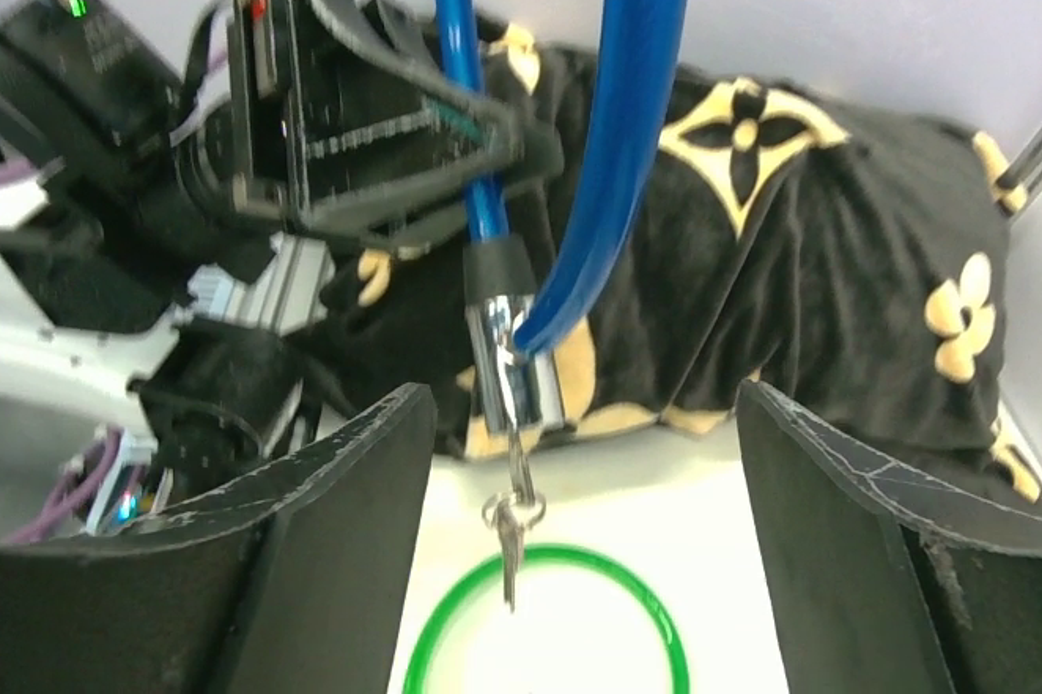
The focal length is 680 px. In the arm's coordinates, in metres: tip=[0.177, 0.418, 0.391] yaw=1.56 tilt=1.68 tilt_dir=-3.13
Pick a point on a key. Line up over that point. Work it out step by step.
Key: pixel (510, 529)
Spot straight below the gripper: (586, 395)
Gap right in the picture ≈ -0.004 m
Gap up in the picture ≈ 0.018 m (as if seen from straight overhead; perspective puts the point's pixel below the landing spot)
Picture right, in the arm's axes = (cos(yaw), sin(yaw)) = (cos(1.56), sin(1.56)) = (0.011, 1.000)
Picture up, in the arm's axes = (-sin(yaw), cos(yaw)) = (-1.000, 0.011)
Move = gap right * picture right + gap up * picture up = -0.004 * (0.011, 1.000) + 0.018 * (-1.000, 0.011) = (-0.018, -0.004) m
Target = tip + move = (0.177, 0.418) + (-0.018, -0.004) = (0.159, 0.414) m
Distance to move = sqrt((-0.018)^2 + (-0.004)^2) = 0.018 m
Already lined up (within 0.02 m)? 0.018 < 0.02, so yes
